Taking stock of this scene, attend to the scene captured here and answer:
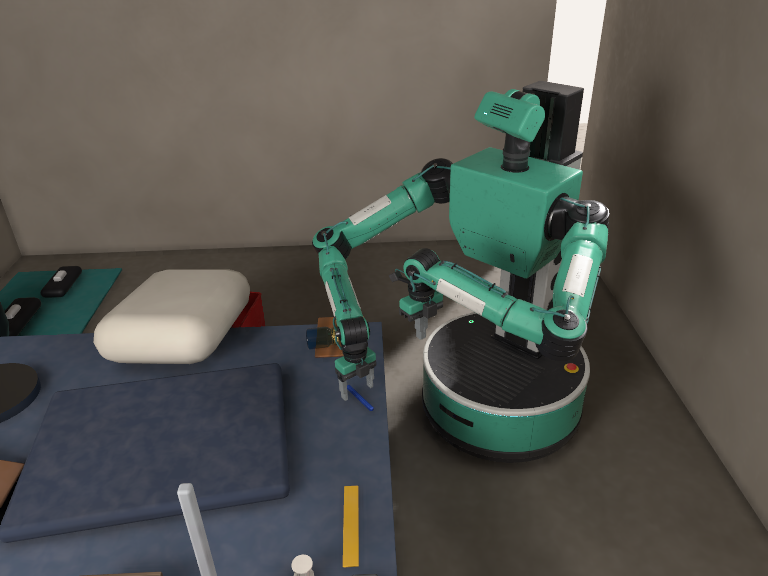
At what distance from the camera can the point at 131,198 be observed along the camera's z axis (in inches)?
130.10

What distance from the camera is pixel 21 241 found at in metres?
3.412

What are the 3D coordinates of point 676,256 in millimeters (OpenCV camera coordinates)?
(1109, -119, 2351)

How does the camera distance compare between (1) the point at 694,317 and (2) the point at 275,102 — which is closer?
(1) the point at 694,317

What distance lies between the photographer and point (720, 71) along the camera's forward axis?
201.6 centimetres

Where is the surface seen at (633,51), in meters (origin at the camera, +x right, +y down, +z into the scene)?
(1.069, -1.013, 2.655)

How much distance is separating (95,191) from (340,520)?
2541 millimetres

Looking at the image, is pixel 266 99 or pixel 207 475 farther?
pixel 266 99

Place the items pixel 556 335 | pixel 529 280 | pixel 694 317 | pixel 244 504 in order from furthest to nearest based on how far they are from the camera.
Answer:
1. pixel 694 317
2. pixel 529 280
3. pixel 244 504
4. pixel 556 335

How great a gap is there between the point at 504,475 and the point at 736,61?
59.29 inches

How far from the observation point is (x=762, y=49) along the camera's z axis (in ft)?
5.907

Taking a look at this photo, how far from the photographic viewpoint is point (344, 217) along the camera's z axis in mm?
3411

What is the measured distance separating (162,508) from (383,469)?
1.758ft

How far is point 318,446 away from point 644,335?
1.646 meters

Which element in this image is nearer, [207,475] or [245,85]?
[207,475]

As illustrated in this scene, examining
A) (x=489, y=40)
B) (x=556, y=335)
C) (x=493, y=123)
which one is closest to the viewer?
(x=556, y=335)

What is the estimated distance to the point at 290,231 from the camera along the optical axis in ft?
11.296

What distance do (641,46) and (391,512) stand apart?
85.30 inches

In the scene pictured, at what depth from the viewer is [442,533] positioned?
1881 millimetres

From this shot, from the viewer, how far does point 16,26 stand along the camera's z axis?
284.2cm

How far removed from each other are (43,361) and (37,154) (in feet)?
5.343

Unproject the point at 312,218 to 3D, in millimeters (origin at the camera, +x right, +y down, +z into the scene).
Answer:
(-393, -382, 3407)

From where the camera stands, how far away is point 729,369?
202.9 cm
